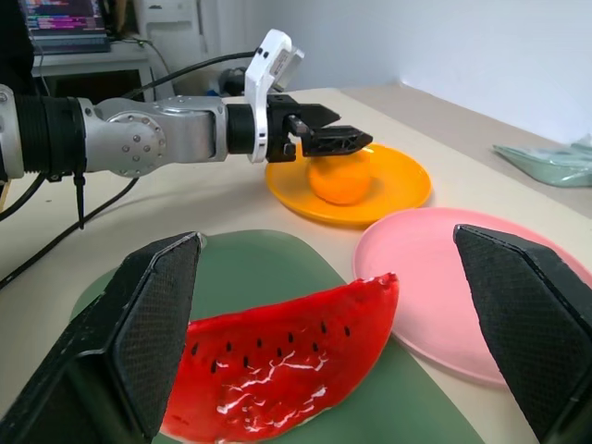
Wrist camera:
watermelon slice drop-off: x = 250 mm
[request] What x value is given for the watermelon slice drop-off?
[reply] The x value given for the watermelon slice drop-off is 250 mm.
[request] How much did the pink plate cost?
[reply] I can't tell the pink plate's price from the photo.
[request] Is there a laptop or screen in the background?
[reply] Yes, at the top left.
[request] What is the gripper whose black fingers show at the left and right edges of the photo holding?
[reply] It doesn't appear to be holding anything, though its open fingers are on either side of the red watermelon slice.
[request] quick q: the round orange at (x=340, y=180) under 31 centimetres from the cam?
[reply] no
